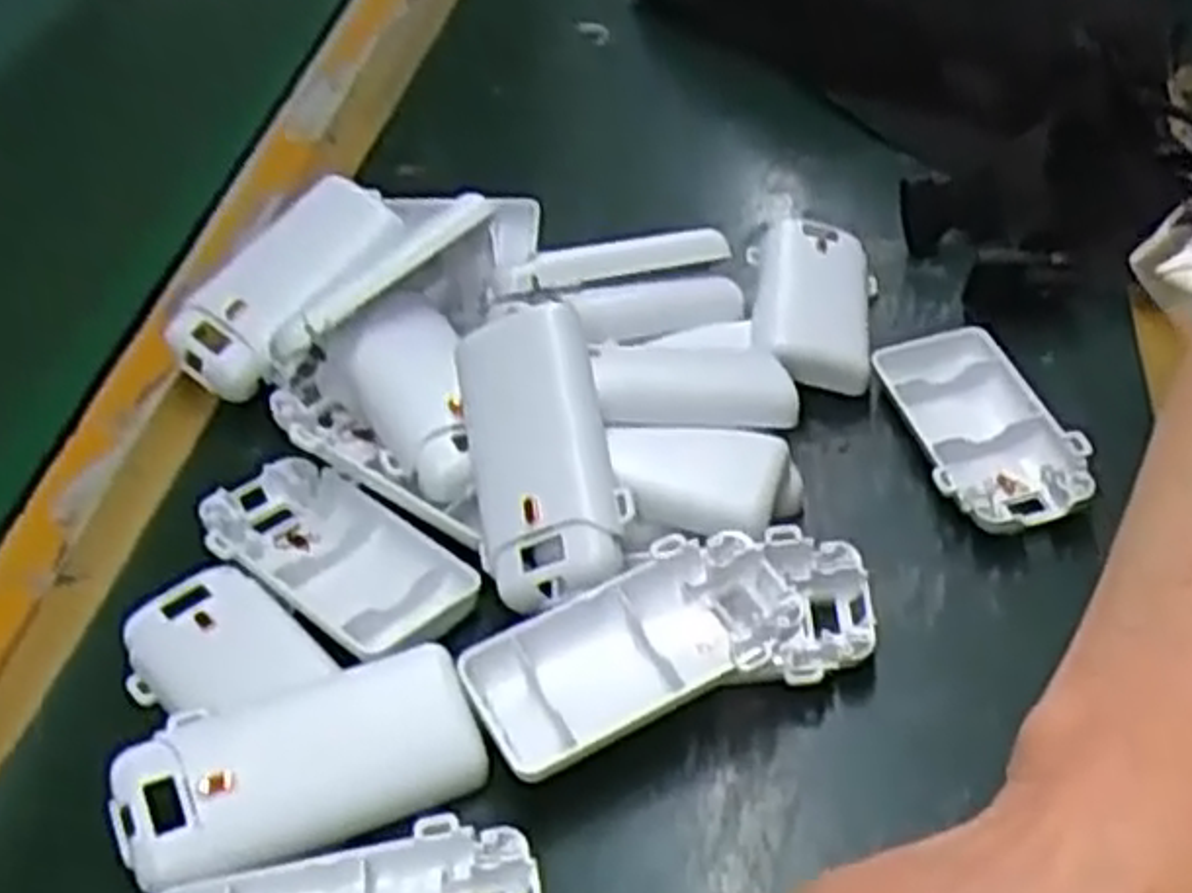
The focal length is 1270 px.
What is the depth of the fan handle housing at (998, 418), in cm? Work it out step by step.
Endpoints: (895, 344), (1061, 520)
Actual size ~ 8.3 cm
Size in the image = sqrt((1061 - 895)**2 + (520 - 344)**2) = 242 px
Distance = focal length * actual size / size in the image = 1270 * 8.3 / 242 = 43.6 cm
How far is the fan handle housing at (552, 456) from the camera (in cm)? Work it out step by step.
Endpoints: (502, 311), (568, 596)
Actual size ~ 9.1 cm
Size in the image = sqrt((568 - 502)**2 + (596 - 311)**2) = 293 px
Distance = focal length * actual size / size in the image = 1270 * 9.1 / 293 = 39.4 cm
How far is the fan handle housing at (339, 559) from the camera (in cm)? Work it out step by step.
Endpoints: (220, 489), (434, 638)
Actual size ~ 8.3 cm
Size in the image = sqrt((434 - 220)**2 + (638 - 489)**2) = 261 px
Distance = focal length * actual size / size in the image = 1270 * 8.3 / 261 = 40.4 cm
